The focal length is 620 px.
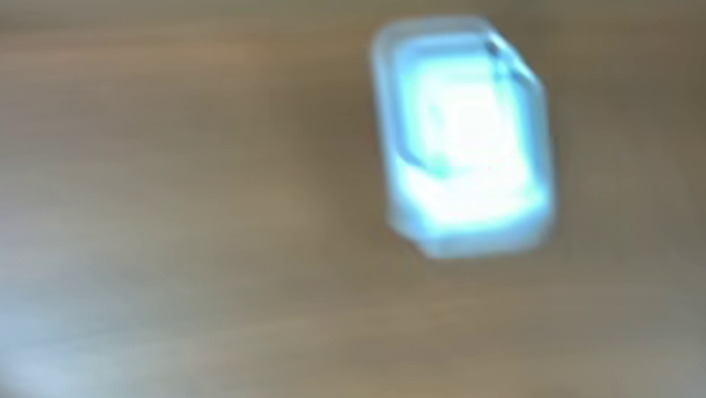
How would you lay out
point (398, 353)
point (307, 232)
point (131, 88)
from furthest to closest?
1. point (131, 88)
2. point (307, 232)
3. point (398, 353)

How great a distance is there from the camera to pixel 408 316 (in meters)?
0.43

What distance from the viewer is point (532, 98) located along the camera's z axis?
490 millimetres

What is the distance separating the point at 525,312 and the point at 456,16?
0.25 meters

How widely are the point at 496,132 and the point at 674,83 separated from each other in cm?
20.5

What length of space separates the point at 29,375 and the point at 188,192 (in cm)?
15.6

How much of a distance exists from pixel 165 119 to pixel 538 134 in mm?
284

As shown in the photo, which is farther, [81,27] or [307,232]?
[81,27]

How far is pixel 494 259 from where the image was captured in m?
0.44

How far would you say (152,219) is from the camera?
0.46m

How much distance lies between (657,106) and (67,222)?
18.00 inches

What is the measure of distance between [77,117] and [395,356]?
11.46 inches

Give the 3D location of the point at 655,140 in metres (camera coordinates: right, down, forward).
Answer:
(0.243, -0.048, 0.478)

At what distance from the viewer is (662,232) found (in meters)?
0.45

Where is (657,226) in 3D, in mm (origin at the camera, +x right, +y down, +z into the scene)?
(233, 21, 452)

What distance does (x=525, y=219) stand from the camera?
45.5cm

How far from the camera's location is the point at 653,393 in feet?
1.34

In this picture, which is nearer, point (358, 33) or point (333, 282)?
point (333, 282)

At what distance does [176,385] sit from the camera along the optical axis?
41.5 centimetres

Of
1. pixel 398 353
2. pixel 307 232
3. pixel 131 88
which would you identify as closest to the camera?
pixel 398 353

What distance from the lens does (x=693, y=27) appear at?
1.691 feet

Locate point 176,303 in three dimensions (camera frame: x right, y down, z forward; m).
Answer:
(-0.118, 0.072, 0.435)
